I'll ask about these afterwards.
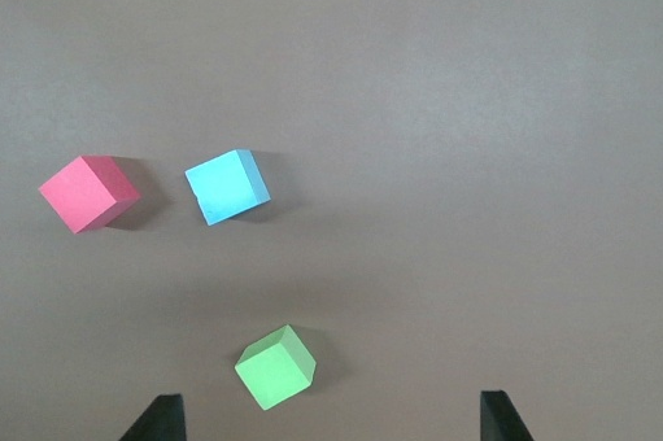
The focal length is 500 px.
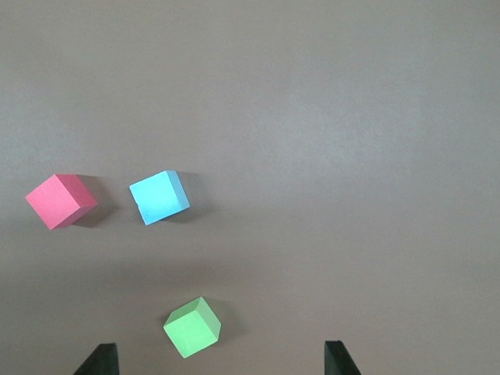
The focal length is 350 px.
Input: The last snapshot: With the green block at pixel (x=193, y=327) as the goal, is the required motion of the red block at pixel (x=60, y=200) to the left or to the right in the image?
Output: Right.
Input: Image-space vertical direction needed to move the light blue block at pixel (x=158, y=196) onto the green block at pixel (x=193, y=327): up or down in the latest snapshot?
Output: Down.
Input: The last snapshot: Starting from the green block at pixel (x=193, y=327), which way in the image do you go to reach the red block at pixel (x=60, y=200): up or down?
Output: Up.
